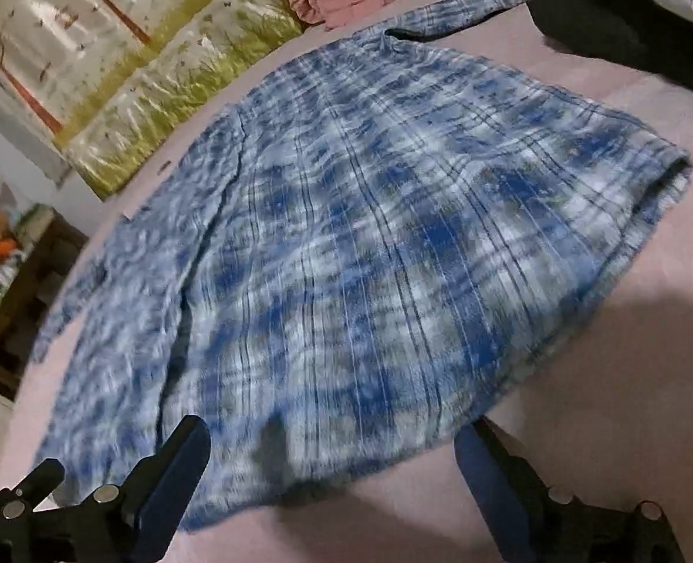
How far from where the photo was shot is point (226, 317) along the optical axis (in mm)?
192

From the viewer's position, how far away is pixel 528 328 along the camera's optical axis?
0.098 meters

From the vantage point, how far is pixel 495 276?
11.2 cm

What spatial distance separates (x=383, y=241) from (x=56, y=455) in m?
0.380

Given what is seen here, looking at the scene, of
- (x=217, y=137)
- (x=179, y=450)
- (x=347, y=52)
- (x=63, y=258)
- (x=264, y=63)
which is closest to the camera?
(x=179, y=450)

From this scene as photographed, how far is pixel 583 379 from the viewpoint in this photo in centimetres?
8.4

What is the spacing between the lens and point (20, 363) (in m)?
1.226

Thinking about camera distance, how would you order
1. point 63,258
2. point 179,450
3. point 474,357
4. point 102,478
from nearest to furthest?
point 179,450, point 474,357, point 102,478, point 63,258

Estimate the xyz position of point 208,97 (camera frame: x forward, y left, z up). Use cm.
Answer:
(124.9, 53.9, 76.4)

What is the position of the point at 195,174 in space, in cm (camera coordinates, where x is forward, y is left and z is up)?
(53.9, 24.4, 18.2)

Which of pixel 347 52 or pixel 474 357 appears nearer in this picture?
pixel 474 357

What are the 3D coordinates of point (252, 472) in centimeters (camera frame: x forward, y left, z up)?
(11.8, 3.5, -7.1)

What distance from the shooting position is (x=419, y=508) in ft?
0.295

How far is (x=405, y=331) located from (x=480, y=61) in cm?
22.8

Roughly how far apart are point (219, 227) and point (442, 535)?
28.0cm

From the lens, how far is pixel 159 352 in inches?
8.60

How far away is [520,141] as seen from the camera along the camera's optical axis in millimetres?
145

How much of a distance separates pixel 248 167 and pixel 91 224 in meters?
1.698

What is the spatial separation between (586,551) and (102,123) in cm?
167.1

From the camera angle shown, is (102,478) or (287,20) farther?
(287,20)

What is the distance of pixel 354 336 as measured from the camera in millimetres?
133

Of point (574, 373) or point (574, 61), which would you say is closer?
point (574, 373)

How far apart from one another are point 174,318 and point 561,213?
0.751 ft
